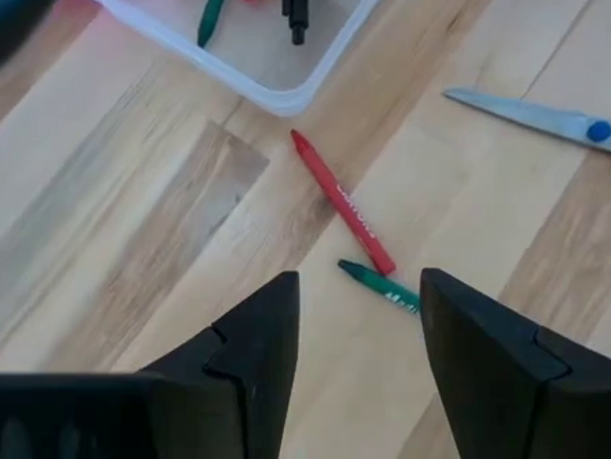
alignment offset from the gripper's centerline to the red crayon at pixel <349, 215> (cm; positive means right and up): 0.3, -2.1
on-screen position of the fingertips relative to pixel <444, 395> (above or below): above
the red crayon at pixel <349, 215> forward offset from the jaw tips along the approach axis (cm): 11.2
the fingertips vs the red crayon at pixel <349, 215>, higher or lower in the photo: lower
